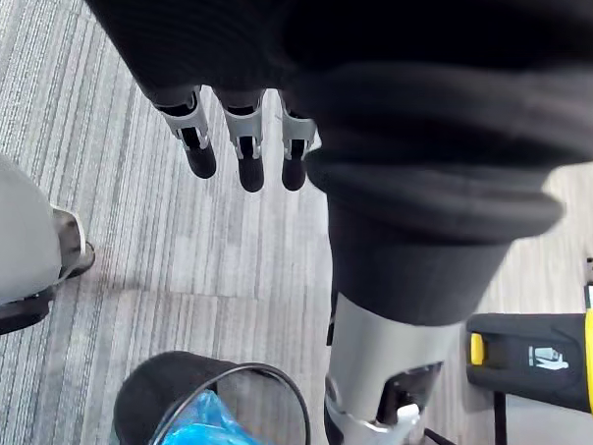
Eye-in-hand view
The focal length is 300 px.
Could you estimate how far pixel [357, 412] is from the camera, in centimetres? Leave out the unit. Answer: 8.4
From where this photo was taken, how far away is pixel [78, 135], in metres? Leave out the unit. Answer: 0.456
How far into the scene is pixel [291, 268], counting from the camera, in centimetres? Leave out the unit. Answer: 64.3
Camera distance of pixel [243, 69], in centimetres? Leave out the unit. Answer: 7.1
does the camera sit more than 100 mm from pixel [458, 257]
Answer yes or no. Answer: No
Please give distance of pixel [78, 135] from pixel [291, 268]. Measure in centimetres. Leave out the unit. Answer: 43.0
